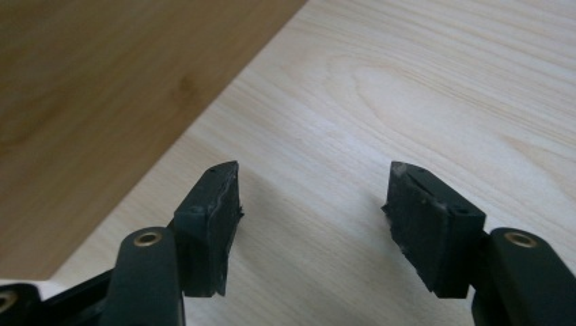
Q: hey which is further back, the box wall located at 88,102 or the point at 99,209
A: The point at 99,209.
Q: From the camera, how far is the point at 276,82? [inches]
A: 6 in.
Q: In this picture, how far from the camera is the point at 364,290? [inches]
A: 4 in.
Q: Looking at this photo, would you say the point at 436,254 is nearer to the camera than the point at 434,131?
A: Yes.
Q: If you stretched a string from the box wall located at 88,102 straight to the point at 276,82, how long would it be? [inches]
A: 3 in.
